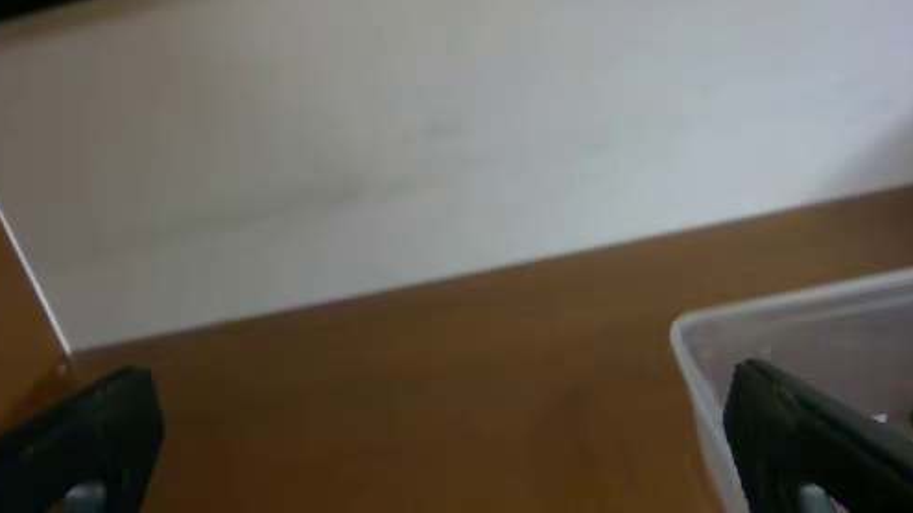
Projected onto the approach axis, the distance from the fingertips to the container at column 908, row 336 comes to 21 centimeters.
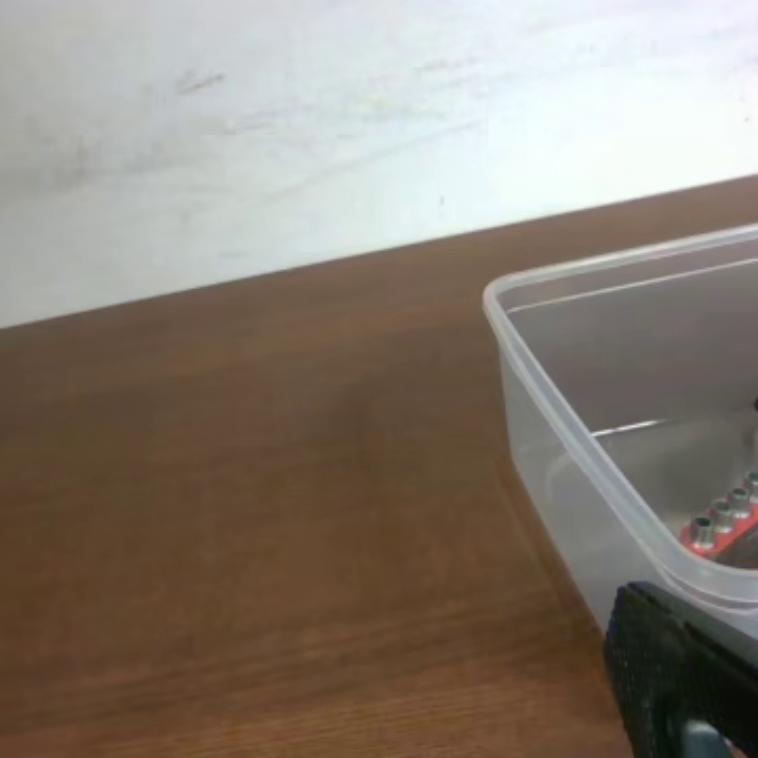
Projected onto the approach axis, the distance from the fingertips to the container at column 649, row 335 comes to 24 centimeters.
